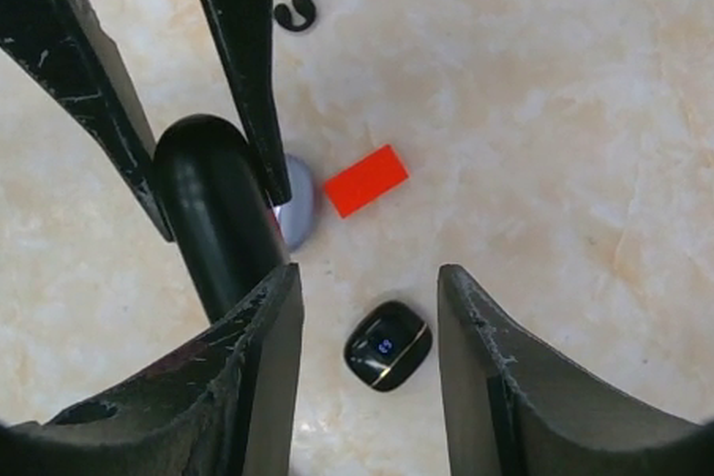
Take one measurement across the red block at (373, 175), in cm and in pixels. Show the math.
Real size ≈ 5.0 cm
Opposite edges: (332, 201), (399, 160)
Size in the image = √((399 − 332)² + (201 − 160)²) = 79 px
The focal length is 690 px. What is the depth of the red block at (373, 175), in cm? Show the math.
Distance from the camera = focal length × real size ÷ size in the image = 690 × 5.0 ÷ 79 = 43.7 cm
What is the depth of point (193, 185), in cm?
16.5
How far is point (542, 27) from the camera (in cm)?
45.3
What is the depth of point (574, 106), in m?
0.45
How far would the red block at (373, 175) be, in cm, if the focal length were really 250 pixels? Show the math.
Distance from the camera = focal length × real size ÷ size in the image = 250 × 5.0 ÷ 79 = 15.8 cm
